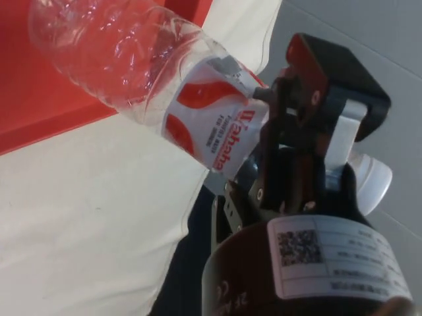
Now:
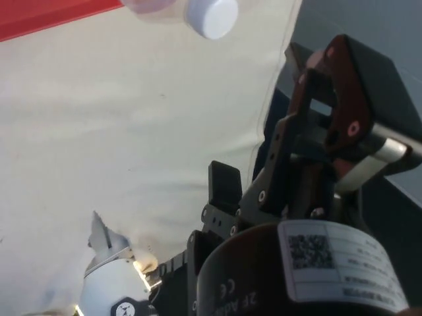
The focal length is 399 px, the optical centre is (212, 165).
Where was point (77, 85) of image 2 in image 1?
[1, 217]
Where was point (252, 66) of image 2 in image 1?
[188, 166]
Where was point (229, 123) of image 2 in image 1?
[157, 223]
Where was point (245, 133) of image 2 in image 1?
[170, 230]
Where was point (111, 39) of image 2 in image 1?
[54, 159]
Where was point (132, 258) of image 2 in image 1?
out of view
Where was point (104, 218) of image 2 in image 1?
out of view
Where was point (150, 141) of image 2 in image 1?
[73, 261]
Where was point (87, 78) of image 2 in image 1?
[15, 206]
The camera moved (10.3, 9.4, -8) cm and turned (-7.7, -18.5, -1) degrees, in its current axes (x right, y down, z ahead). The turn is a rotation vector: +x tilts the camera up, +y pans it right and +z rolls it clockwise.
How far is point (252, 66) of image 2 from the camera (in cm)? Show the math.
In image 1: (188, 166)
Lens distortion: small
Without the rotation = (188, 166) rotated by (7.7, 18.5, 1) degrees = (320, 111)
Shift in x = 320 - 252 = 68 px
Pixels from centre = 320 - 212 = 108 px
Depth = (focal length * move right - pixels from centre * move ahead) / shift = (399 * 10.3 - 108 * (-8)) / 68 = (4109.7 - (-864)) / 68 = 4973.7 / 68 = 73.1 cm
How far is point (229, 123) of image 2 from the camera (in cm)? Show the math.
In image 1: (157, 223)
Lens distortion: small
Without the rotation = (157, 223) rotated by (7.7, 18.5, 1) degrees = (287, 169)
Shift in x = 287 - 229 = 58 px
Pixels from centre = 287 - 212 = 75 px
Depth = (focal length * move right - pixels from centre * move ahead) / shift = (399 * 10.3 - 75 * (-8)) / 58 = (4109.7 - (-600)) / 58 = 4709.7 / 58 = 81.2 cm
